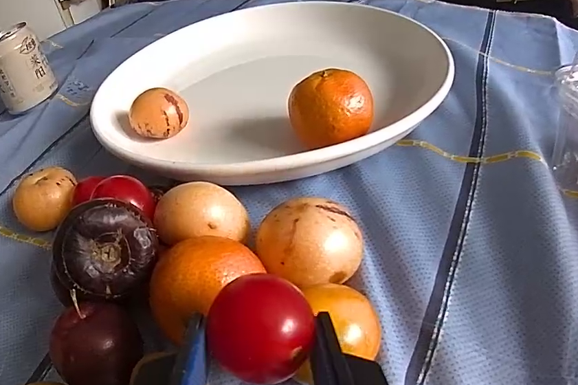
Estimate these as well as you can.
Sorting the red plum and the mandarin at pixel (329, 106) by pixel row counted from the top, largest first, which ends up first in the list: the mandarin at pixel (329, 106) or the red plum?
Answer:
the red plum
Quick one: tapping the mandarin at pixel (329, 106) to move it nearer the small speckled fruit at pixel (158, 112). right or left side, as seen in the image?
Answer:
right
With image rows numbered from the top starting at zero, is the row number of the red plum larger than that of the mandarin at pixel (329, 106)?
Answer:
yes
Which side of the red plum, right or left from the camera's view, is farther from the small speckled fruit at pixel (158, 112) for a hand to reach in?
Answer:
right
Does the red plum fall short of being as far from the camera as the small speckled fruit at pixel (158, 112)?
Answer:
yes
